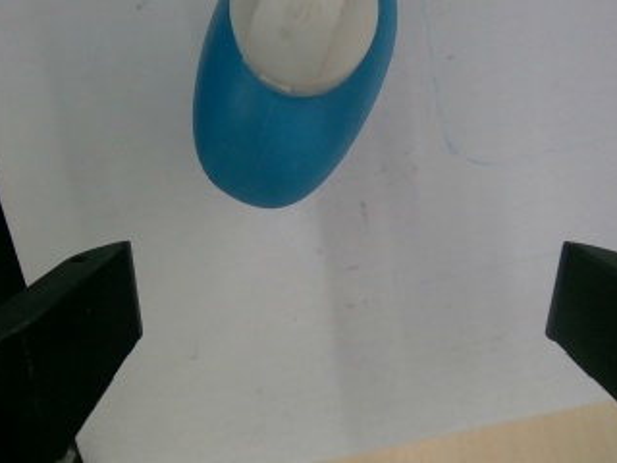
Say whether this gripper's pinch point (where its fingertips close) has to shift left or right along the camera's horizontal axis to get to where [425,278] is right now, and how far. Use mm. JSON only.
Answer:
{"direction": "right", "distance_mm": 75}

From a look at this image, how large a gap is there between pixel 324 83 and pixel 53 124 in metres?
0.246

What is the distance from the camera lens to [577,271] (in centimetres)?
8.7

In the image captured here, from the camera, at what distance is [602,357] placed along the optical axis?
3.23 inches

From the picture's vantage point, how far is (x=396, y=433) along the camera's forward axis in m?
0.315

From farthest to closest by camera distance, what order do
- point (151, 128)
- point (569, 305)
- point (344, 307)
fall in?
point (344, 307) → point (151, 128) → point (569, 305)

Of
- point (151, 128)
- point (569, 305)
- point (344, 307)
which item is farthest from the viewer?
point (344, 307)

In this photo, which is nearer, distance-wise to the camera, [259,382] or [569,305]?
[569,305]

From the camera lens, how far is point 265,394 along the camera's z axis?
0.998 ft

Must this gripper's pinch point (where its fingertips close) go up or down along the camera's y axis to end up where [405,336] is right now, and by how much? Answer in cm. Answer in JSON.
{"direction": "down", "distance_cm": 6.9}

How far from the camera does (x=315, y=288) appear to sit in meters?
0.294

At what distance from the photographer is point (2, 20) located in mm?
256

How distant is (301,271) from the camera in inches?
11.47

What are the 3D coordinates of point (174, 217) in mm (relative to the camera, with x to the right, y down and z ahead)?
(-90, -10, 281)

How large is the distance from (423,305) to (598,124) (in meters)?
0.171

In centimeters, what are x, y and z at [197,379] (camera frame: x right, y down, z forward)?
(-8.0, 10.6, 30.0)

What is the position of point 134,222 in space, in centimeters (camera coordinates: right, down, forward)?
(-11.7, -0.6, 28.0)

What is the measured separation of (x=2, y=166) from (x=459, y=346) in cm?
33.6

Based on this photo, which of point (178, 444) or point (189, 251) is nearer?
point (189, 251)

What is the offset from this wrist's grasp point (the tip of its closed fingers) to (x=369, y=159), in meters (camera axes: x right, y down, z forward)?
(0.033, -0.055, 0.169)

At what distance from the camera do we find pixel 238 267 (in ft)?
0.947

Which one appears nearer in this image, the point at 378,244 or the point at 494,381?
the point at 378,244

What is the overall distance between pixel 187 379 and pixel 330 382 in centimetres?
10.3

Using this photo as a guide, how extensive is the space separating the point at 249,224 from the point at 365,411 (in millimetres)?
163

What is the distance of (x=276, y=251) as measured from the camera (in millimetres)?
288

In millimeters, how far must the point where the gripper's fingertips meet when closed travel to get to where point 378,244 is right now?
183

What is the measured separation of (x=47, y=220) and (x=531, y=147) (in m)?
0.330
